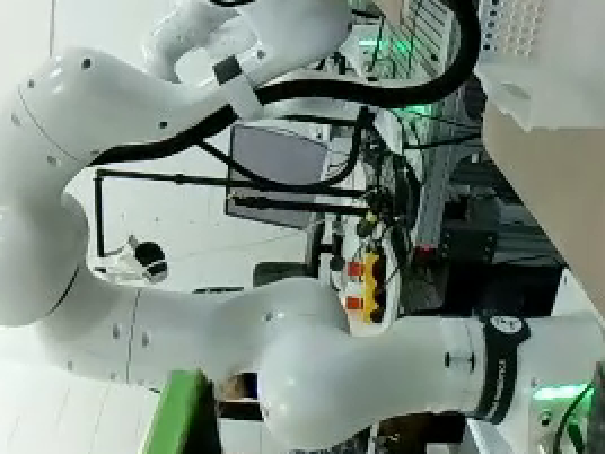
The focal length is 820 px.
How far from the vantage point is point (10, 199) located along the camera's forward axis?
2.496ft

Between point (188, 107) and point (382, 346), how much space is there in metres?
0.32

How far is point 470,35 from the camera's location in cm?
71.9

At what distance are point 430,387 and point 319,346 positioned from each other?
0.437ft

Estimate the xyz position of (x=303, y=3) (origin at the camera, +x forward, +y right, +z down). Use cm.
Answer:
(74.0, -0.1, -20.8)

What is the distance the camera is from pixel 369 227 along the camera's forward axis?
240.4 centimetres

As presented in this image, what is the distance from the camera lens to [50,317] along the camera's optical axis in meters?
0.82

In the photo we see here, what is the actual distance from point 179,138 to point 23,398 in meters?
3.01

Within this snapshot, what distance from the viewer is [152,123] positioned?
0.78 meters

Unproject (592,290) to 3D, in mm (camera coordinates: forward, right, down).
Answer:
(653, 242, 55)

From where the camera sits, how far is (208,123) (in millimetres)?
808

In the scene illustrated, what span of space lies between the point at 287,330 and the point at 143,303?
0.517 feet

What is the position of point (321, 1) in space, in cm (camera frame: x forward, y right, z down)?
(74.7, 1.6, -21.2)

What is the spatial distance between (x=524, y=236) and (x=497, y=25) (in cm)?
142.0

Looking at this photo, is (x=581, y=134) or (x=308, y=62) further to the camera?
(x=308, y=62)

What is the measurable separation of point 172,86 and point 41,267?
0.725 feet

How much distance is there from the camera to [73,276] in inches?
32.69

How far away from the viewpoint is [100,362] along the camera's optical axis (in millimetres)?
846

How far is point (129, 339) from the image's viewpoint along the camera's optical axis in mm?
847
